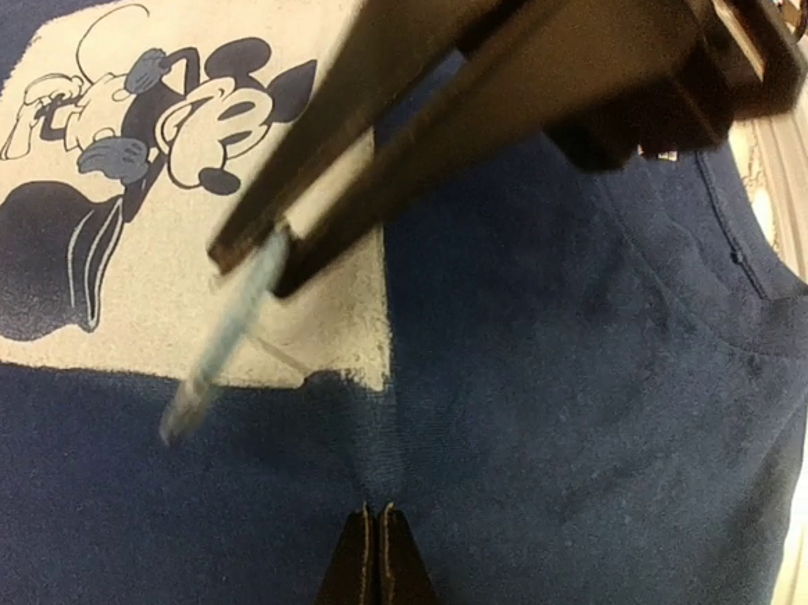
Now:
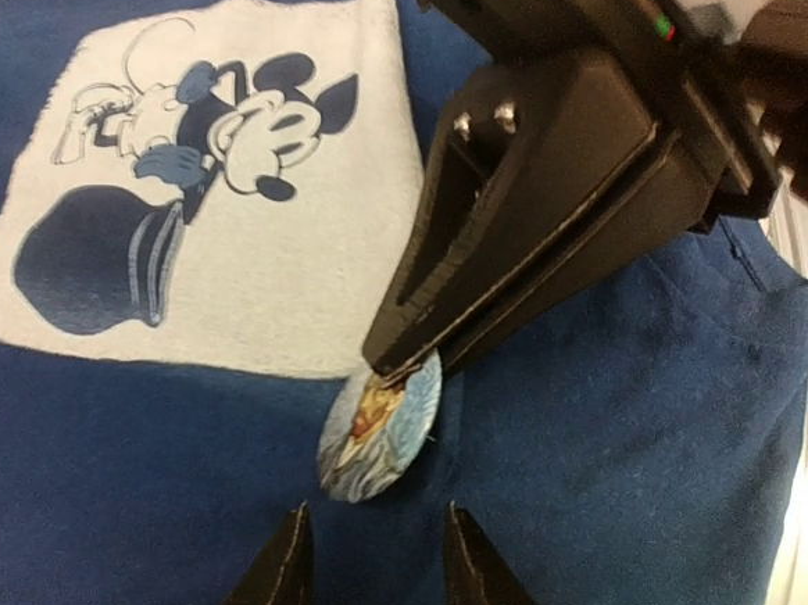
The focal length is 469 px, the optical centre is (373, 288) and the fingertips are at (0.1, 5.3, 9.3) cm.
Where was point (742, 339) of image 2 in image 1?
[742, 350]
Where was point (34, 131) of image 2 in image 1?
out of view
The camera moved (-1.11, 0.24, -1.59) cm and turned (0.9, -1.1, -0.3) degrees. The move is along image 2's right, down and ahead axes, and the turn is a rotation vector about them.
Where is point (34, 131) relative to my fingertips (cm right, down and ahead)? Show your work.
Match in image 1: out of view, so can't triangulate
Depth by eye ≈ 17.0 cm
Right of the camera ≈ -15.8 cm
Down from the camera ≈ -7.3 cm
From the fingertips = (right, down, depth) - fingertips = (-15.8, -7.3, 17.0) - (0.1, 5.3, 9.3) = (-15.9, -12.6, 7.7) cm
If I closed now, would that point be between the fingertips? no
